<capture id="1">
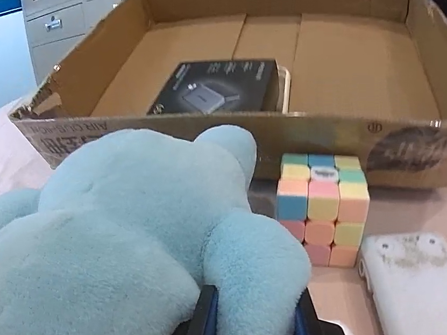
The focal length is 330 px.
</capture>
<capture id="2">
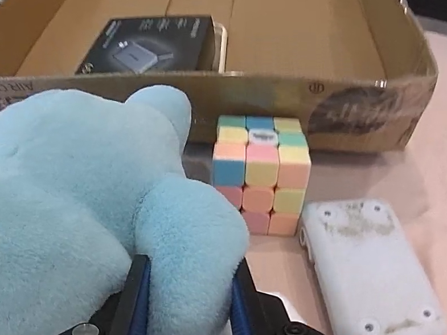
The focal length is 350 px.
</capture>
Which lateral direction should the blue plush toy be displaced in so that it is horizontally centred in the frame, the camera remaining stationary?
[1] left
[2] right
2
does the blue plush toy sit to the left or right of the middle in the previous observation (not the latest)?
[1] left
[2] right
1
